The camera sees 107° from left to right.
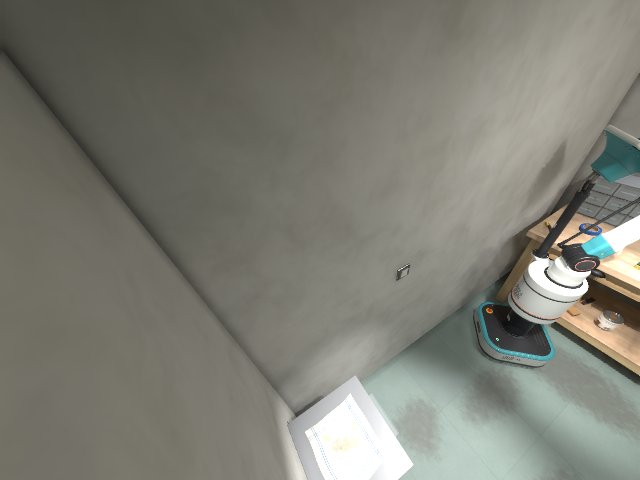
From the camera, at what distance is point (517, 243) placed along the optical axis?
2128 millimetres

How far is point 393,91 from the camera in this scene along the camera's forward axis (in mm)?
650

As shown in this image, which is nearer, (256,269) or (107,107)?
(107,107)

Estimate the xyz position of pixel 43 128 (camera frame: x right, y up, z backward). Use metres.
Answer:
(-0.378, 0.152, -0.323)

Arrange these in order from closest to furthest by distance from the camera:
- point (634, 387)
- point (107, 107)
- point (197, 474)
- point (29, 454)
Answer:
1. point (29, 454)
2. point (197, 474)
3. point (107, 107)
4. point (634, 387)

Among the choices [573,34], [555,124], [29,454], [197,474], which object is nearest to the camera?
[29,454]

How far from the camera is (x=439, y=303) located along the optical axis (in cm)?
191.0

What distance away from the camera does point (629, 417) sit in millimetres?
1595

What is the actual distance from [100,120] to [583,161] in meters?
2.816

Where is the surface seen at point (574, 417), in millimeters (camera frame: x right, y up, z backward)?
(1756, -1225, -1630)

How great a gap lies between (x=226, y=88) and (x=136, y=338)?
0.452 meters

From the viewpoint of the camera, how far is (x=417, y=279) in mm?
1426

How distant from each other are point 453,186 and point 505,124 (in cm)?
32.2

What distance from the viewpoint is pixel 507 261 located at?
2.295 meters

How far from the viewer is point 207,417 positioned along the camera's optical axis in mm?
387

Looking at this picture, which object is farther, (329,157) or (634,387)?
(634,387)

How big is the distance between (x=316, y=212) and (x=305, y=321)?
545 mm

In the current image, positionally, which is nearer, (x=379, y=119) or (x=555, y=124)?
(x=379, y=119)

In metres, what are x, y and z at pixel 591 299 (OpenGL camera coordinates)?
(2.240, -0.491, -1.949)

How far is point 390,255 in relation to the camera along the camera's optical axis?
1.114m

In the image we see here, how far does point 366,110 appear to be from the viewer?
0.639 metres

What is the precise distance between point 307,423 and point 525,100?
1.701 m

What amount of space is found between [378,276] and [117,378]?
3.438 feet
